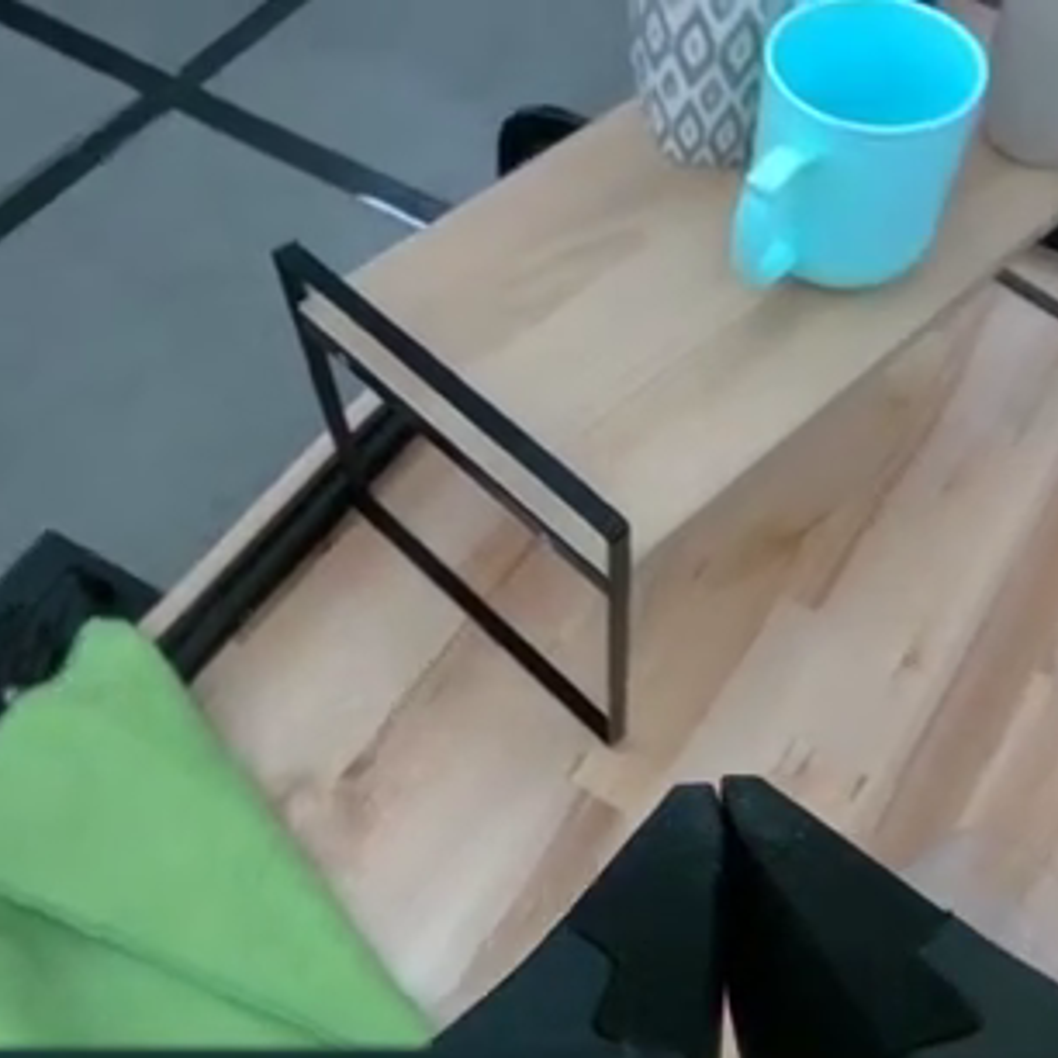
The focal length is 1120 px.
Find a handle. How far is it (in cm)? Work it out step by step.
Location: (762, 247)
Endpoints: (758, 286), (779, 146)
Apparent size = √((779 - 758)² + (286 - 146)²) = 142 px
Physical size ≈ 5.6 cm
Depth = focal length · physical size / apparent size = 1120 · 5.6 / 142 = 44.2 cm
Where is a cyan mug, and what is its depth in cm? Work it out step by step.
Location: (879, 67)
Endpoints: (758, 130), (959, 165)
Apparent size = √((959 - 758)² + (165 - 130)²) = 204 px
Physical size ≈ 8.2 cm
Depth = focal length · physical size / apparent size = 1120 · 8.2 / 204 = 45.0 cm
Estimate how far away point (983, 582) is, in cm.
60.0
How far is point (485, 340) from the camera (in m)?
0.481
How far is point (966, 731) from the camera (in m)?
0.558
